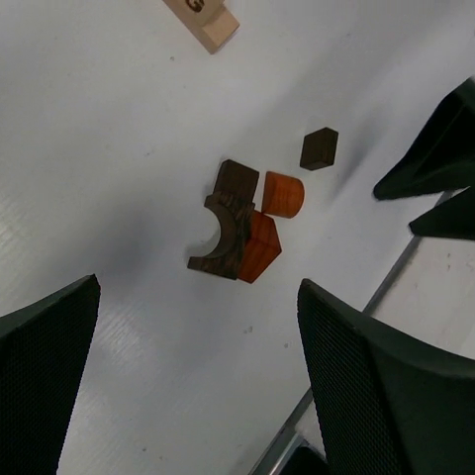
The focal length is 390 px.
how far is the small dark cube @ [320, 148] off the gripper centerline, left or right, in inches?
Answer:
Right 3.7 inches.
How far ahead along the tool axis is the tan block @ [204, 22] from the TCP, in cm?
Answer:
22.7 centimeters.
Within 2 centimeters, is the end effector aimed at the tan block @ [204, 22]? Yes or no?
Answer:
Yes.
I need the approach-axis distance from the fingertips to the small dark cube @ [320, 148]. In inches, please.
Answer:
7.1 inches.
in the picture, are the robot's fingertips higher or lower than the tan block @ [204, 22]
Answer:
Lower.
